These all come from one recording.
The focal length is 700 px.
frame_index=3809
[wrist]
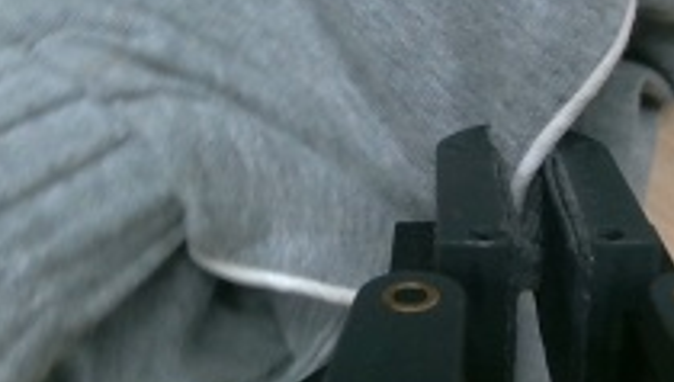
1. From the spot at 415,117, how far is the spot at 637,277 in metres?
0.055
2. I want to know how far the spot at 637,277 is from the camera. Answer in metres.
0.072
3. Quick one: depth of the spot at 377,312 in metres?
0.069
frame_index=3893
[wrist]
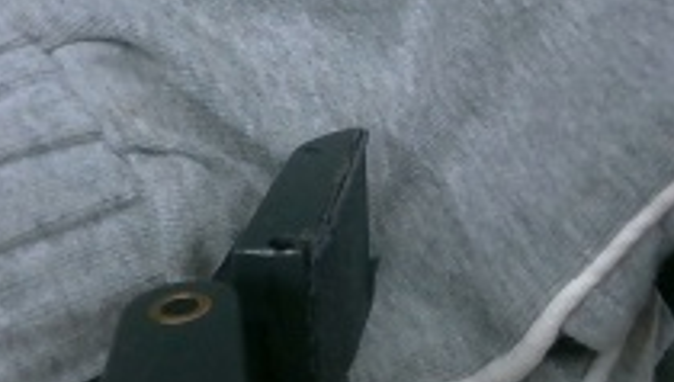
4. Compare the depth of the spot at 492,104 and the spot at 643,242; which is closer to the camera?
spot at 643,242
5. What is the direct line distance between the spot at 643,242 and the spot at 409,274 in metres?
0.037
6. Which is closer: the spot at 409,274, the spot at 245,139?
spot at 409,274
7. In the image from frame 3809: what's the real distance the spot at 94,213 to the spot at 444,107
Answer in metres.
0.062
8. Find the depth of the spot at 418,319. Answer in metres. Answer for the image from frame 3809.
0.067
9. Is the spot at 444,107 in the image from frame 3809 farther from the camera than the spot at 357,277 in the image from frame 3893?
Yes.
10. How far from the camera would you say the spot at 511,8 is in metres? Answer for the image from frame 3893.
0.117
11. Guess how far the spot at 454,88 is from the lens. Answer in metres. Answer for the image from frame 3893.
0.117
